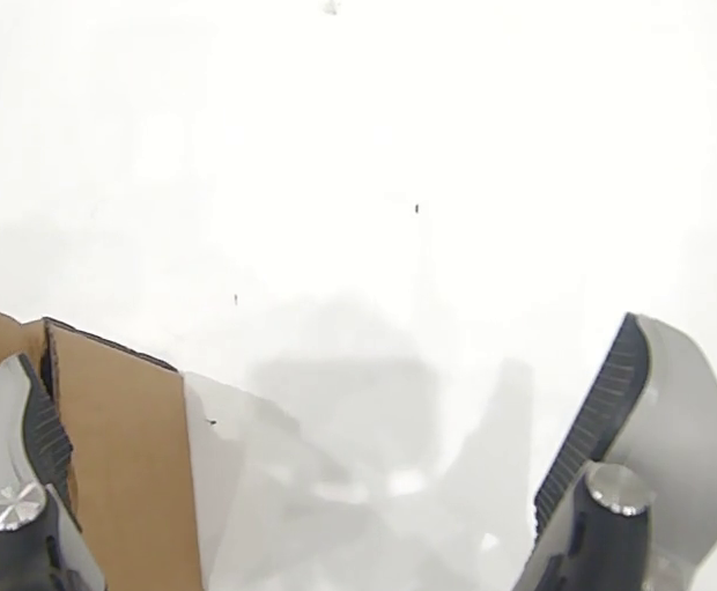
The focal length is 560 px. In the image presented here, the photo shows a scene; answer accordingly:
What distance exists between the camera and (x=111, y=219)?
22.9cm

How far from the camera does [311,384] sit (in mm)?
201

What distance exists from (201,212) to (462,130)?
0.357 feet

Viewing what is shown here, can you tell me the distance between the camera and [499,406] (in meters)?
0.195

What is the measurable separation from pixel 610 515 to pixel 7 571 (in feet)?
0.261

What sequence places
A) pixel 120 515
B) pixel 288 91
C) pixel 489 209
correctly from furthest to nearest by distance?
pixel 288 91
pixel 489 209
pixel 120 515

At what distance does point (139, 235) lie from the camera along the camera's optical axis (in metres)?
0.226

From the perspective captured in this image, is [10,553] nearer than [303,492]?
Yes

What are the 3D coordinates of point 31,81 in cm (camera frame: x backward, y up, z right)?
(-25.8, 10.5, -15.6)

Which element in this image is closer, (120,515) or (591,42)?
(120,515)

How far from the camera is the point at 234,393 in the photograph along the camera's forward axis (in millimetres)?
201

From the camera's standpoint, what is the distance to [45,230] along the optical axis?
0.230 metres

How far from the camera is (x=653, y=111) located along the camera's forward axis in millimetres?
227

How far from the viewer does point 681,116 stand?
225 millimetres

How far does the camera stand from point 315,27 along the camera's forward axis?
253mm

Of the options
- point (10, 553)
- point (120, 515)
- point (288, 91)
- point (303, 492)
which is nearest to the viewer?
point (10, 553)

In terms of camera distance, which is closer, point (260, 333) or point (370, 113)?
point (260, 333)

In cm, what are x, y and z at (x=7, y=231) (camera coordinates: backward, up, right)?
(-23.1, 2.9, -15.3)

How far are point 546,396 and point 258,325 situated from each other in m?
0.103

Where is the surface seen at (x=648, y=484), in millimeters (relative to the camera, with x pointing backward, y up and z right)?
(-78, -25, 39)

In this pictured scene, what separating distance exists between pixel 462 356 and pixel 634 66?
135 mm

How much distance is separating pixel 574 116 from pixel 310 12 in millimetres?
122

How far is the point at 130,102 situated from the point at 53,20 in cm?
7.5
